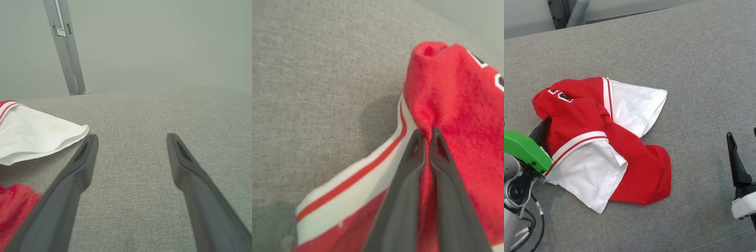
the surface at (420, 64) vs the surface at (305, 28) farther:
the surface at (305, 28)
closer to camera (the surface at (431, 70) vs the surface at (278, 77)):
the surface at (431, 70)
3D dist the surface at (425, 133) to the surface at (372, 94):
7.2 cm
